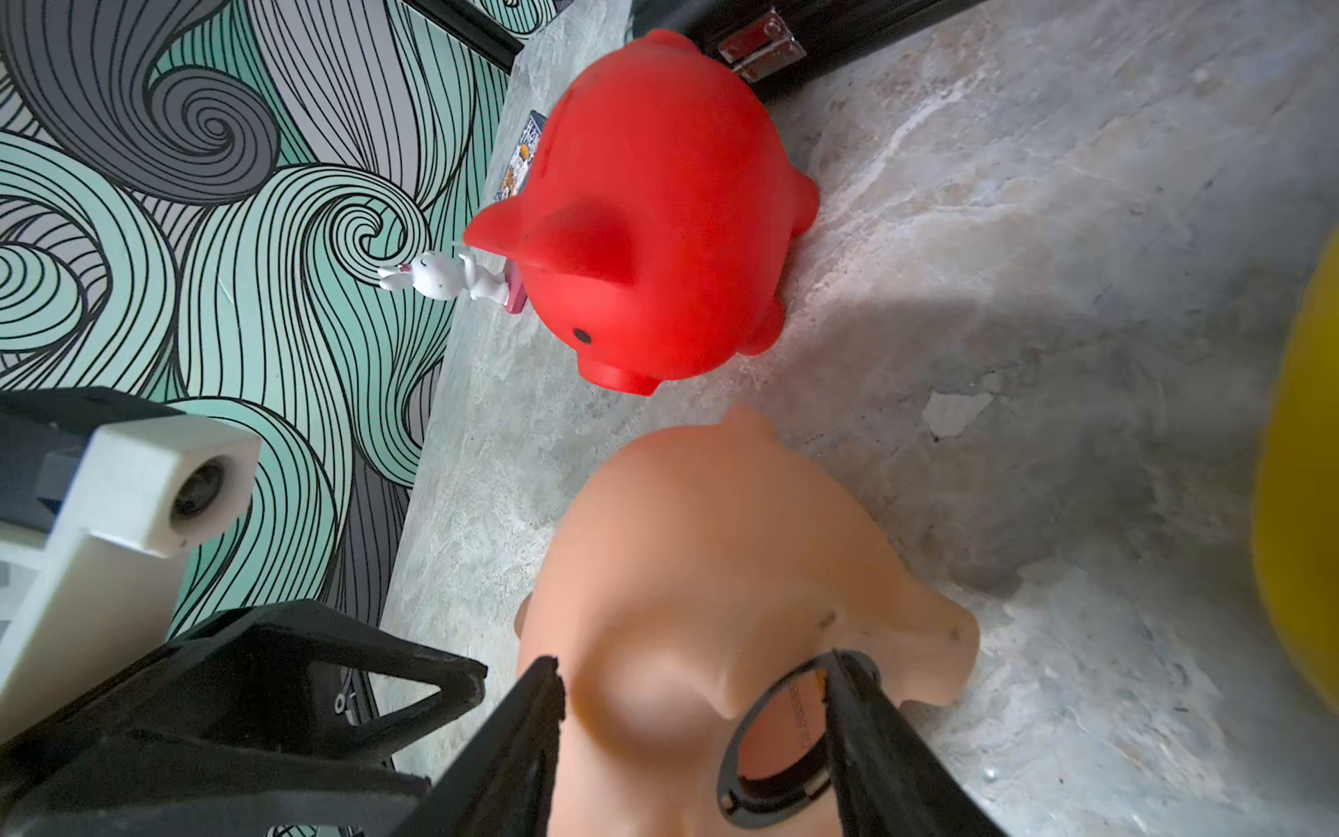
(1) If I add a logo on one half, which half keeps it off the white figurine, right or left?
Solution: Right
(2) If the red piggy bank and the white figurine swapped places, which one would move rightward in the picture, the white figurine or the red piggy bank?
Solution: The white figurine
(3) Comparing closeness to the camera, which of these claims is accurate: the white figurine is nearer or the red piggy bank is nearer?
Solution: The red piggy bank is nearer
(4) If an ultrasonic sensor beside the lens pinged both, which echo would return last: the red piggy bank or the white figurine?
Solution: The white figurine
